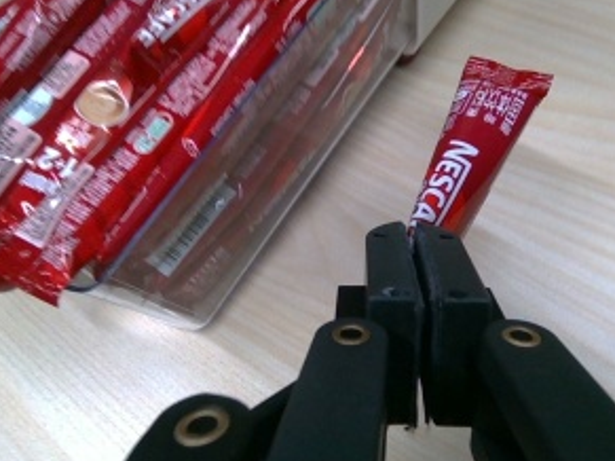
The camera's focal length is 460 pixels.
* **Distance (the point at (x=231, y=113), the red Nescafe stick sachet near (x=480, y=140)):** 6.9 centimeters.
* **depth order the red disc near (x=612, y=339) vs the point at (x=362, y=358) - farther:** Not in frame.
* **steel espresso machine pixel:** No steel espresso machine in this image.
